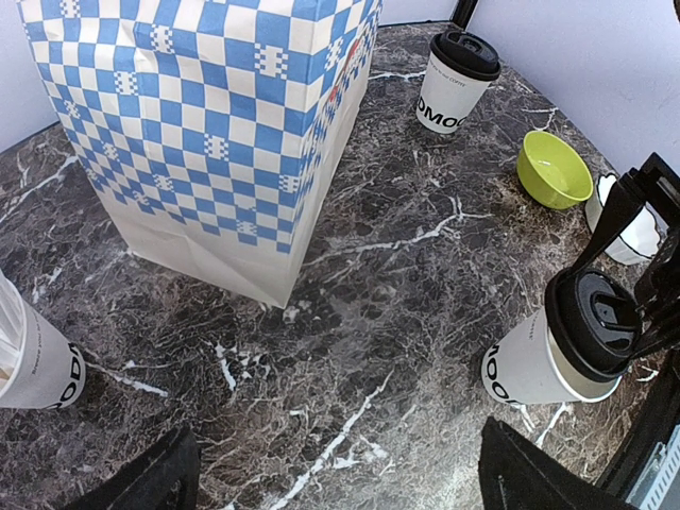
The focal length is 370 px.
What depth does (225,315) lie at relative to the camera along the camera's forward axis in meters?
0.29

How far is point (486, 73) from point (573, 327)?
0.29 m

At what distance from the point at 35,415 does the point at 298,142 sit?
31.3 centimetres

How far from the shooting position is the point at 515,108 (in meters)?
0.51

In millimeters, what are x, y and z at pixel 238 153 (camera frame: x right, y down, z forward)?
(-39, -43, 146)

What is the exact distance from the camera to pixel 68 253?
29.3 cm

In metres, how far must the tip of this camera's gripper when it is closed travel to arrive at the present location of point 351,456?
0.19

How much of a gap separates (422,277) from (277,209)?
7.94 inches

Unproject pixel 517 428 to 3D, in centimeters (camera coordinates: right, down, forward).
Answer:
(17.2, 15.8, 28.0)

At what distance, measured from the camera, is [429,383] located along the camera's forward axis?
0.29 m

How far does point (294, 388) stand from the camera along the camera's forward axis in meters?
0.28

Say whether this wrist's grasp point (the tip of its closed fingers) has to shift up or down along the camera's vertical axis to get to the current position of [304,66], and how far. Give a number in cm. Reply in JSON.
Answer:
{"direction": "up", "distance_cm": 11.5}

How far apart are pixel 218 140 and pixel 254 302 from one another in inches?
7.21

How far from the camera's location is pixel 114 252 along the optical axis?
30.3 centimetres

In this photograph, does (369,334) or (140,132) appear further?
(369,334)

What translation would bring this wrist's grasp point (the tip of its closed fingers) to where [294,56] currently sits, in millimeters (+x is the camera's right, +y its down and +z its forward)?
(-14, -117, 11)

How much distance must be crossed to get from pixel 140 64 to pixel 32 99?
0.40 m

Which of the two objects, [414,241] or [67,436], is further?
[414,241]

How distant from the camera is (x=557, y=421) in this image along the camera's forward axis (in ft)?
0.94

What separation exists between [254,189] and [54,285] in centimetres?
25.8

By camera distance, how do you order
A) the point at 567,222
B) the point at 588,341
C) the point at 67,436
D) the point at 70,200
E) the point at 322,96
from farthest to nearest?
the point at 567,222
the point at 70,200
the point at 67,436
the point at 588,341
the point at 322,96

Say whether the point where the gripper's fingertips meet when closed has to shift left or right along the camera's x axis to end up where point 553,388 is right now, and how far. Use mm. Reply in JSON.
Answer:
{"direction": "right", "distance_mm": 147}

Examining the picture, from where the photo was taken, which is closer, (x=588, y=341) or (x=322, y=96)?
(x=322, y=96)

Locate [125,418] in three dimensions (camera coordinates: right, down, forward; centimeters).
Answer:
(-16.4, 12.9, 24.0)

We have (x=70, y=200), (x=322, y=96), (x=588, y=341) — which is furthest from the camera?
(x=70, y=200)

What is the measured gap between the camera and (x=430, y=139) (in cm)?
43.3

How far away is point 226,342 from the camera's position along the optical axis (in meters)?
0.28
